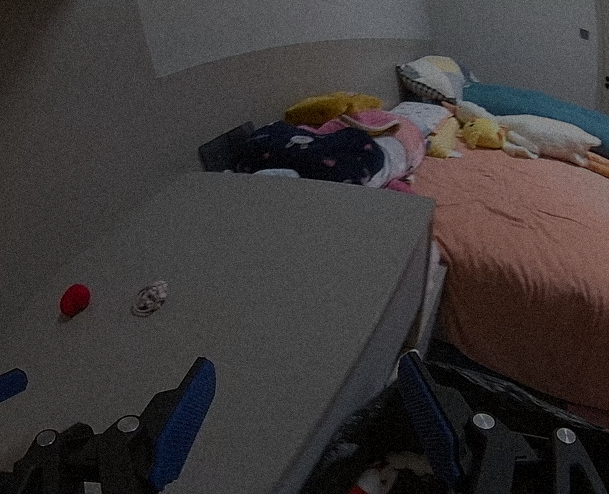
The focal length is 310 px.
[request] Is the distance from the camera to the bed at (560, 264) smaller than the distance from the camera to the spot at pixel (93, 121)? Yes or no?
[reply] no
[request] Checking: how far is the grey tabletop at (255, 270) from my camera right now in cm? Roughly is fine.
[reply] about 32cm
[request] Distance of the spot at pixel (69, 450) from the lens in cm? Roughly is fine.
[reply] about 6cm
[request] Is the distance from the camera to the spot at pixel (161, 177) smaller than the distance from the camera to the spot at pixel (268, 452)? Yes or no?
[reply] no
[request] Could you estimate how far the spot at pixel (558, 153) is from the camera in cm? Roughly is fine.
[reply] about 102cm
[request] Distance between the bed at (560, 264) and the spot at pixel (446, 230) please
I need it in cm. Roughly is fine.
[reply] about 33cm
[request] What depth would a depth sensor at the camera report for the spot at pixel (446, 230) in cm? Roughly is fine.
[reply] about 75cm
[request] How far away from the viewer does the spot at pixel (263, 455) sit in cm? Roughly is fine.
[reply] about 17cm
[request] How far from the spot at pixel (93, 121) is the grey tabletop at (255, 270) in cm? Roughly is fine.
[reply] about 41cm
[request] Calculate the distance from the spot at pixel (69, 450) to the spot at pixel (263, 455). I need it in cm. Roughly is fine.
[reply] about 14cm
